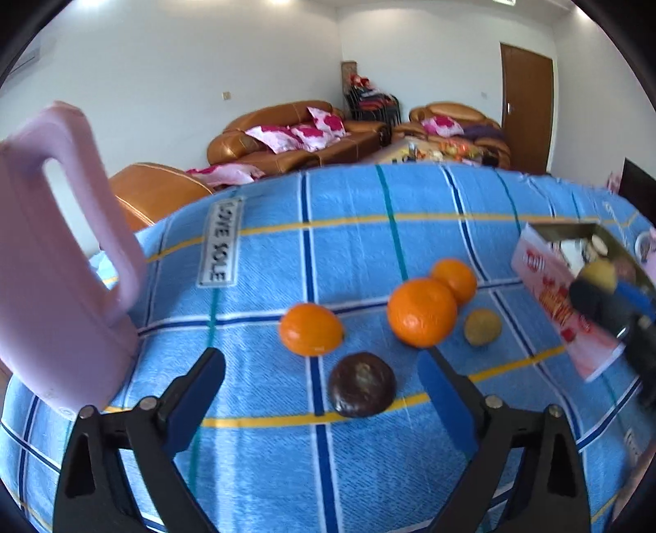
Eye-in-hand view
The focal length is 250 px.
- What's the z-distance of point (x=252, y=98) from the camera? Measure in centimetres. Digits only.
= 207.0
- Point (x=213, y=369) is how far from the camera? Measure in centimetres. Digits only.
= 9.1
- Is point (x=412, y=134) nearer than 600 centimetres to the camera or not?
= Yes
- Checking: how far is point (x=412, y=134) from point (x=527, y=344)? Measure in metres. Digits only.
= 3.275
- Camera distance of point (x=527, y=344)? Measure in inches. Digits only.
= 5.3
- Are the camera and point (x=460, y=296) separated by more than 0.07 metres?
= Yes
